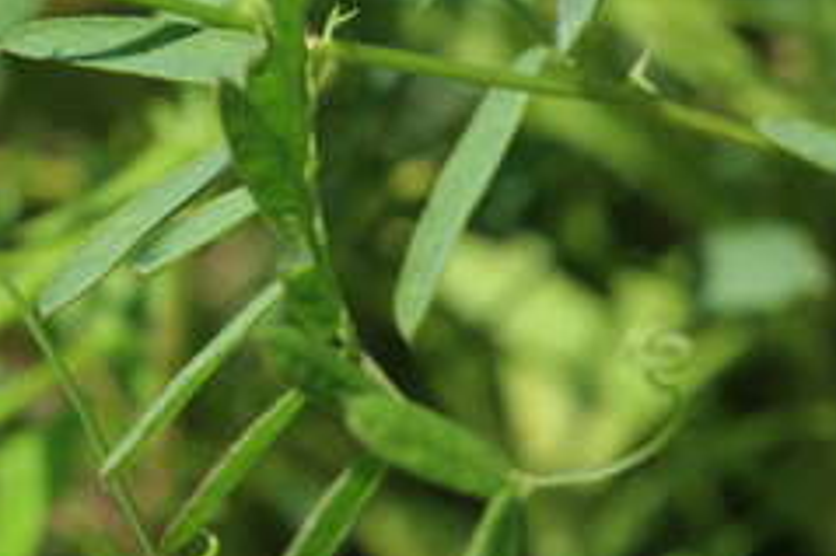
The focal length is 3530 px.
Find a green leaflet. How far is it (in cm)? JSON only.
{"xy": [459, 194], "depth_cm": 26.2}
